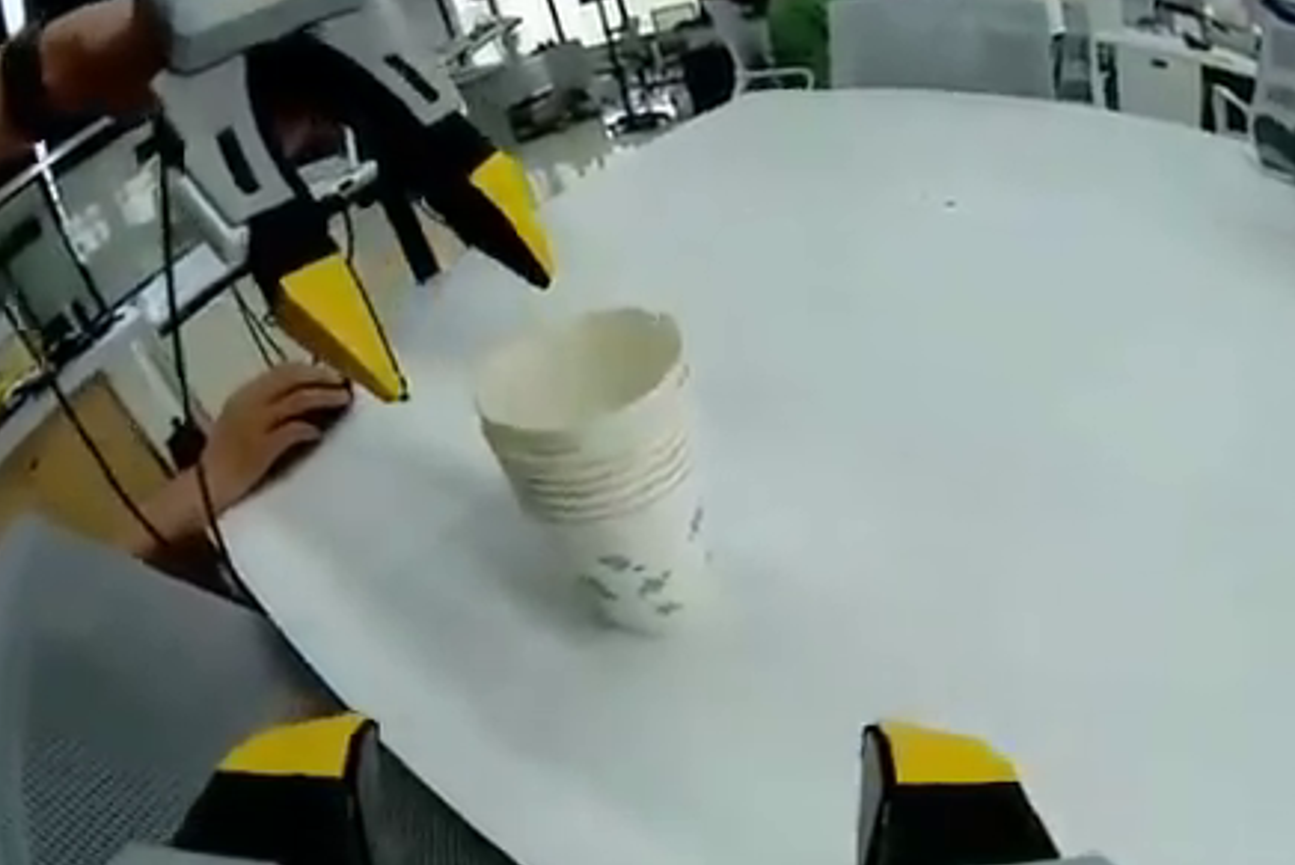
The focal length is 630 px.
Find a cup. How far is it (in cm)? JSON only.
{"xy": [601, 364], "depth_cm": 24.7}
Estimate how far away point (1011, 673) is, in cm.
19.3
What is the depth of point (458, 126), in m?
0.205
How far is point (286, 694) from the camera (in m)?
0.274
